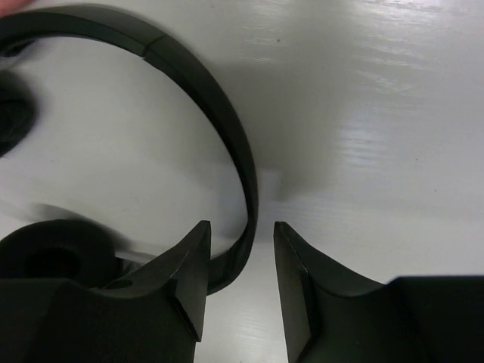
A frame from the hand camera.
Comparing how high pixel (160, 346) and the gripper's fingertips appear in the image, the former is lower.
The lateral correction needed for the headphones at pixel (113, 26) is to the left.
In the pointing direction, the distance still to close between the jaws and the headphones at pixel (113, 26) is 1.3in.
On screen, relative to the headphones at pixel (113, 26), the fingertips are lower.
